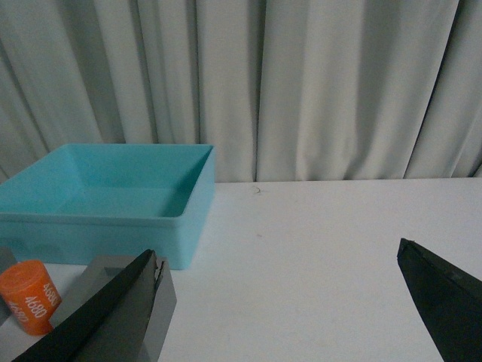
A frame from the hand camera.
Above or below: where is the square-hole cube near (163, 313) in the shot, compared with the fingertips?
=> Below.
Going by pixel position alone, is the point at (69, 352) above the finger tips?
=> No.
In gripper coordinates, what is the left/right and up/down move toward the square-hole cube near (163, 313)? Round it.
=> Left 10 cm, down 24 cm.
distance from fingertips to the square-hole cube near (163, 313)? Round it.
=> 30 cm.
